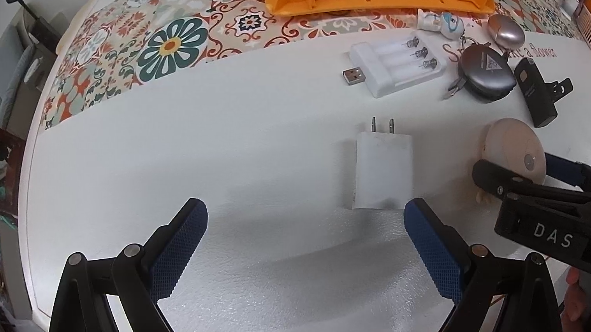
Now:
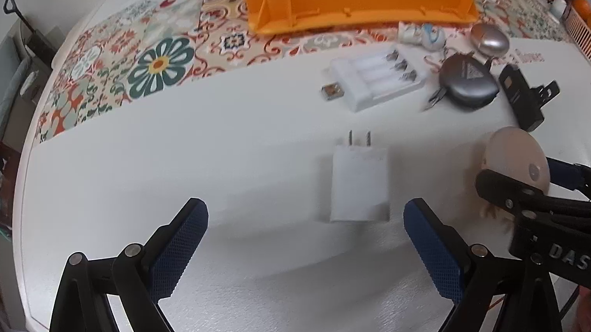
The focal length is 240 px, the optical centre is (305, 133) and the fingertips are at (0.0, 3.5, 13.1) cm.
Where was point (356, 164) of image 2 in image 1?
[381, 152]
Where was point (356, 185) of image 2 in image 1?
[380, 173]
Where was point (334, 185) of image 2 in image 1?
[358, 172]
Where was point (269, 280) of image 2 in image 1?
[287, 267]
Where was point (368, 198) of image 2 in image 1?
[391, 187]
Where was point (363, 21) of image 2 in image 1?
[382, 6]
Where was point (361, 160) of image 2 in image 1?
[385, 148]
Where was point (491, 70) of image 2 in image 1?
[508, 63]
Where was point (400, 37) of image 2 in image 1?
[420, 24]
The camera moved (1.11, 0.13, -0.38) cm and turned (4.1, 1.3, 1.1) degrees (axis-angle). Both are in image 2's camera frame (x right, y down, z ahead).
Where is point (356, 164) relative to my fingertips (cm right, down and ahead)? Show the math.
Match in image 1: (381, 152)
Lens distortion: too large to triangulate
Depth by eye ≈ 14.0 cm
Right of the camera = (x − centre x) × depth / focal length = (356 − 305) × 14.0 / 240 = 3.0 cm
Down from the camera = (y − centre y) × depth / focal length = (164 − 133) × 14.0 / 240 = 1.8 cm
Offset = (right, down, depth) − fingertips = (3.0, 1.8, 14.0) − (0.0, 3.5, 13.1) = (3.0, -1.7, 0.9) cm
Between the fingers? maybe
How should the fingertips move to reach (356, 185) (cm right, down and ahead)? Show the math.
Match in image 1: (380, 173)
Lens distortion: too large to triangulate
Depth by eye ≈ 13.5 cm
Right of the camera = (x − centre x) × depth / focal length = (356 − 305) × 13.5 / 240 = 2.9 cm
Down from the camera = (y − centre y) × depth / focal length = (185 − 133) × 13.5 / 240 = 2.9 cm
Offset = (right, down, depth) − fingertips = (2.9, 2.9, 13.5) − (0.0, 3.5, 13.1) = (2.9, -0.6, 0.4) cm
Between the fingers? maybe
